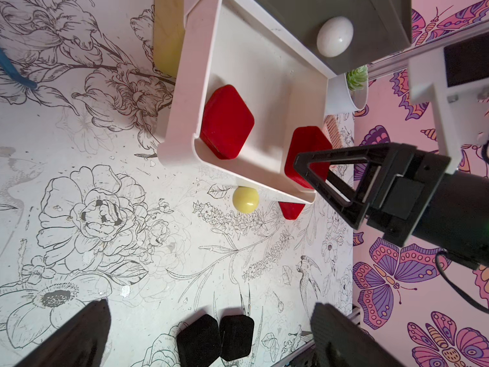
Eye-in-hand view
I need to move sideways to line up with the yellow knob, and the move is 0.035 m right.
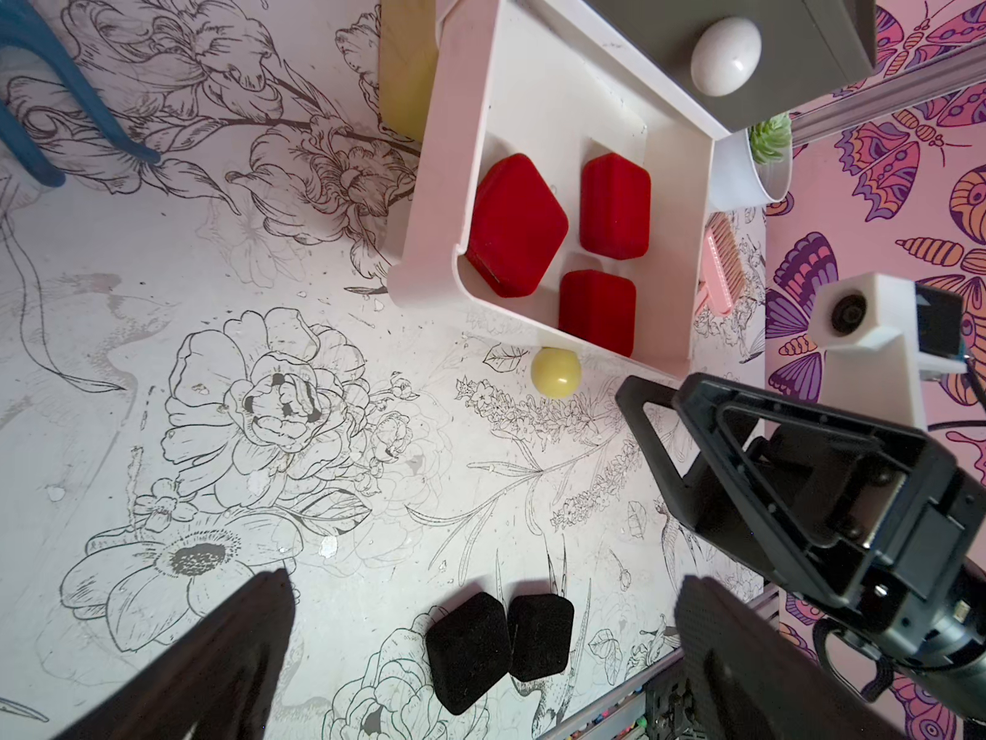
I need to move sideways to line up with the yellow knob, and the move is 0.037 m right.
